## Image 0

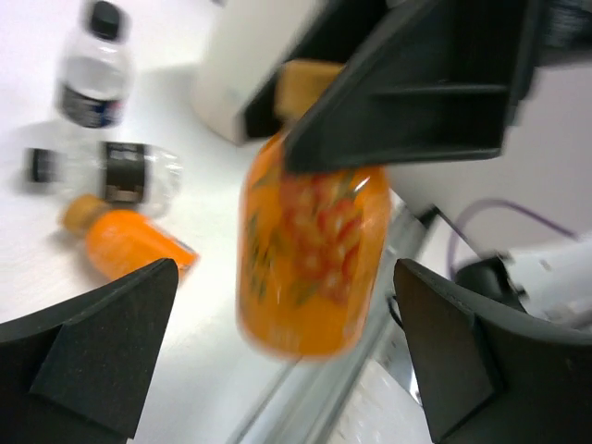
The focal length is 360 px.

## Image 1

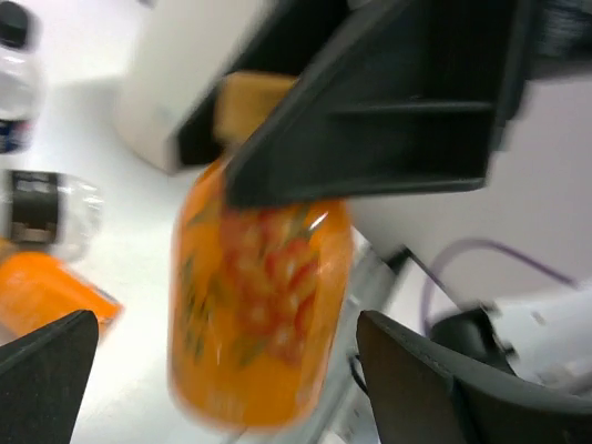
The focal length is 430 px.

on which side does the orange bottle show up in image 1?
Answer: Left
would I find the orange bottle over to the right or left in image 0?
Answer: Left
